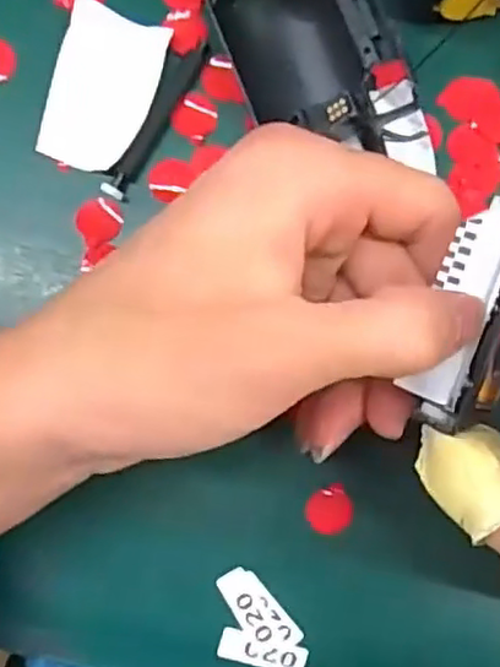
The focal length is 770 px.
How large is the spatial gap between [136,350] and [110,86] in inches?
5.31

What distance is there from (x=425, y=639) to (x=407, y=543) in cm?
3.5

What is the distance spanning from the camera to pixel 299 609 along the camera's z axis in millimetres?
270

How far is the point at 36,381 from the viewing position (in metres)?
0.19

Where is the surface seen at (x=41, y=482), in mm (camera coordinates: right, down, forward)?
(-53, 39, 208)

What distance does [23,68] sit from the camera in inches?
11.41

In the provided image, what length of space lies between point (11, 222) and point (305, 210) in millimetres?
141

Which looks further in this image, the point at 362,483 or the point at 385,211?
the point at 362,483

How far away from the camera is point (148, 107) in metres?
0.28

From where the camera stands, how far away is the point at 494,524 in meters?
0.20

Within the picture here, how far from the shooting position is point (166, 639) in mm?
271

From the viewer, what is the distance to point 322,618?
0.27m

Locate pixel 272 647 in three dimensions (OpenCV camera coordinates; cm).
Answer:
(0.8, 10.9, 26.7)

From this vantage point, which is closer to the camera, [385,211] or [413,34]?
[385,211]

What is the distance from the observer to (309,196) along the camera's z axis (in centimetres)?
18.5

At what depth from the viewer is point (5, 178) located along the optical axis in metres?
0.29

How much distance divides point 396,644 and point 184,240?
169 mm

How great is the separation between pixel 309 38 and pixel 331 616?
0.668 feet

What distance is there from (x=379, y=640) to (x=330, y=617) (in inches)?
0.76

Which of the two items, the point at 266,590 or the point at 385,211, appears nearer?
the point at 385,211

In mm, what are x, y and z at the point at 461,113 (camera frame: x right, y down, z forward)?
(77, -80, 277)
